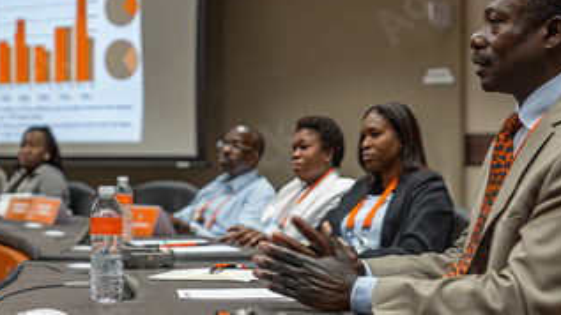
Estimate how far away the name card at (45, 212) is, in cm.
368.4
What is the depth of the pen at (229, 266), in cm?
204.7
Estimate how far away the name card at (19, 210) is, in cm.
385.8
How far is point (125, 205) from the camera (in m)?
3.176
